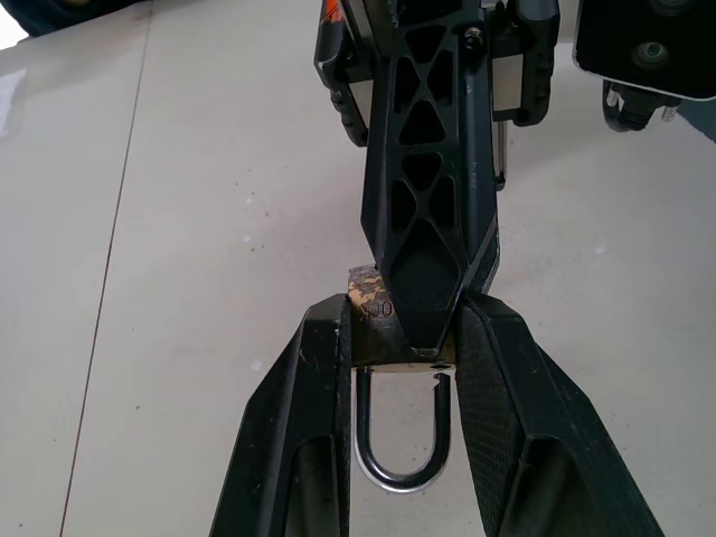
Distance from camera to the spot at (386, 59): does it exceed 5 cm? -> yes
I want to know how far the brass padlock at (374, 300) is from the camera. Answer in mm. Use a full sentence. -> The brass padlock at (374, 300) sits 92 mm from the camera.
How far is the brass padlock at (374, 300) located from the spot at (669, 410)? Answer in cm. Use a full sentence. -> Between the brass padlock at (374, 300) and the spot at (669, 410), the distance is 15.2 cm.
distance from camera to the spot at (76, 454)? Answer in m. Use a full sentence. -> From the lens, the spot at (76, 454) is about 0.210 m away.
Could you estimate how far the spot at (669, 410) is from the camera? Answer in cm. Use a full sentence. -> Along the camera's viewing axis, the spot at (669, 410) is 17.2 cm out.
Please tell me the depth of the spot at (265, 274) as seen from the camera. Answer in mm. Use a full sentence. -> From where the picture was taken, the spot at (265, 274) is about 251 mm away.
